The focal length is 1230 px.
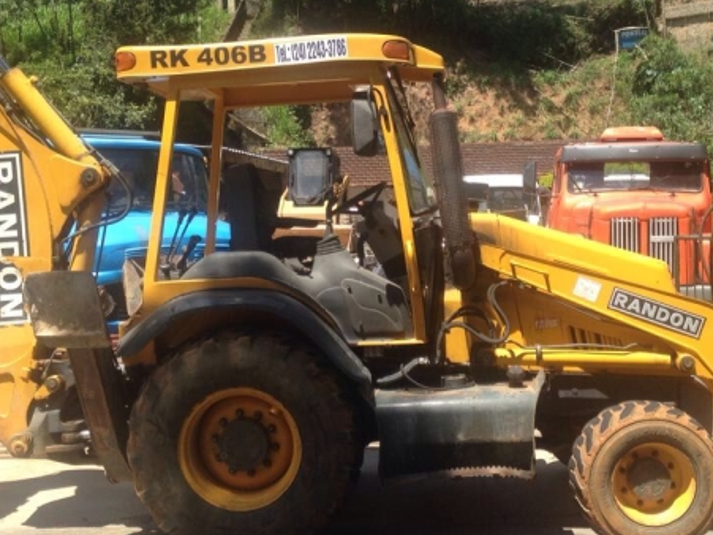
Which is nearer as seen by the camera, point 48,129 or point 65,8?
point 48,129

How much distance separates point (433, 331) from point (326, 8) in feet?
110

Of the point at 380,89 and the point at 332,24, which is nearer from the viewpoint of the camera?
the point at 380,89

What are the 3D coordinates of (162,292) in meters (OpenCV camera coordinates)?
(-1.07, 0.13, 6.82)

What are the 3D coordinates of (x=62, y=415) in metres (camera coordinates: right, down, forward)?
(-1.67, 0.84, 7.01)

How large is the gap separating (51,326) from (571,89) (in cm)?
3311

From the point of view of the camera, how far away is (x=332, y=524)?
285 inches

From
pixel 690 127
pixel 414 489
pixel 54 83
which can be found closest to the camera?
pixel 414 489

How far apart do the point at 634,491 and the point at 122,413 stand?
2.89 metres

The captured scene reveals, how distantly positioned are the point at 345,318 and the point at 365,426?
0.62 m

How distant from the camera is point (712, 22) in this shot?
36.2 m

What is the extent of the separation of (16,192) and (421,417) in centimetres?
265

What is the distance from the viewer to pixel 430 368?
23.3 feet

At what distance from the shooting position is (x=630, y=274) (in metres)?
7.04

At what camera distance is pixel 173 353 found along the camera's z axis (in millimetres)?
6785

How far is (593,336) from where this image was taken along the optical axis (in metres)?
7.23

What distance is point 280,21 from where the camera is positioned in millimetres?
39335

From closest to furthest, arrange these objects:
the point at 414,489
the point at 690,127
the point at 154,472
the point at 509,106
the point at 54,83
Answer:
the point at 154,472
the point at 414,489
the point at 54,83
the point at 690,127
the point at 509,106

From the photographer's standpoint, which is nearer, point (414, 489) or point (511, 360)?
point (511, 360)

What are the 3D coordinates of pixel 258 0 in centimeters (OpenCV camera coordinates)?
(-322, -875, 4049)

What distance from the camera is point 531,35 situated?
40.1m

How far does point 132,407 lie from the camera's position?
6896 mm

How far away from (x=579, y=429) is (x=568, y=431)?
0.07 m
